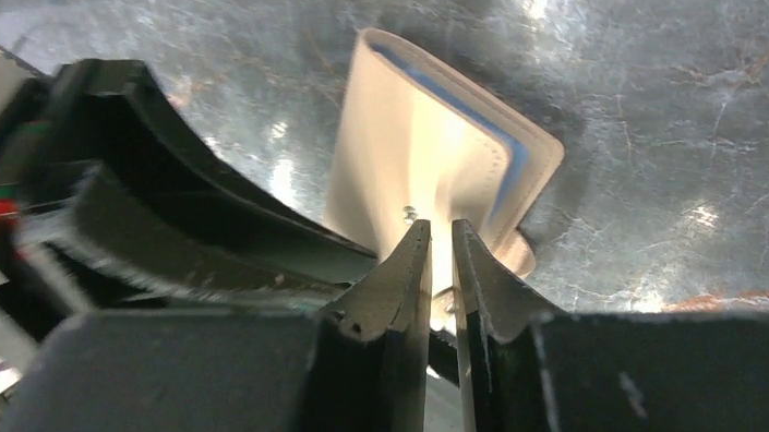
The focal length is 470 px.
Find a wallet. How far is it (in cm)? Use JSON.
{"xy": [443, 158], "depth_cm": 15.4}
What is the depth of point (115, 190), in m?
0.117
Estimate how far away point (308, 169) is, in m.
0.233
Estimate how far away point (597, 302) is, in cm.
17.2
